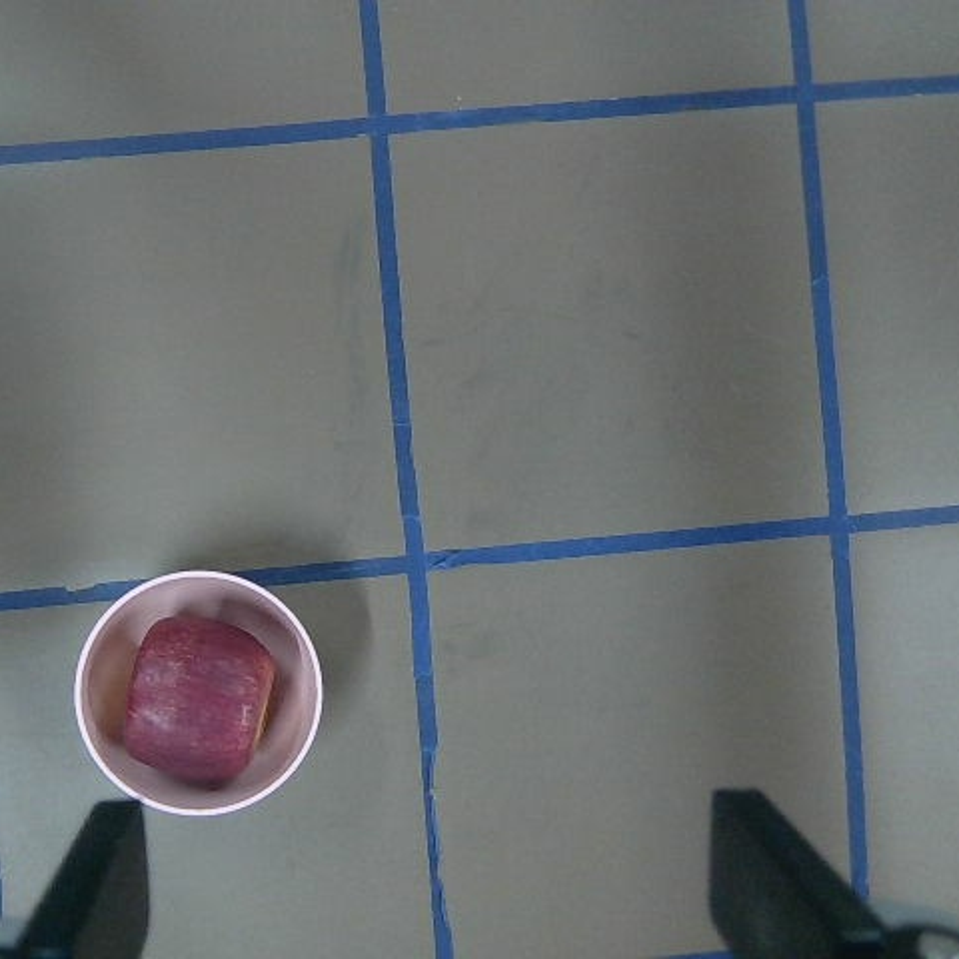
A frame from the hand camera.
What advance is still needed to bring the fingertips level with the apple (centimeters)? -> 28.5 cm
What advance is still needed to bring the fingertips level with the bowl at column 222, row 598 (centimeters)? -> 32.1 cm
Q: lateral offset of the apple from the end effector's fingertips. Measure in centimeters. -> Left 8.9 cm
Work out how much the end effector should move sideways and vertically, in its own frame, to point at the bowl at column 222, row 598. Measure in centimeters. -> Left 8.3 cm, down 3.6 cm
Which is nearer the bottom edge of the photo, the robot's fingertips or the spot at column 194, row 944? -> The spot at column 194, row 944
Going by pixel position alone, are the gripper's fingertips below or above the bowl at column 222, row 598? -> Below
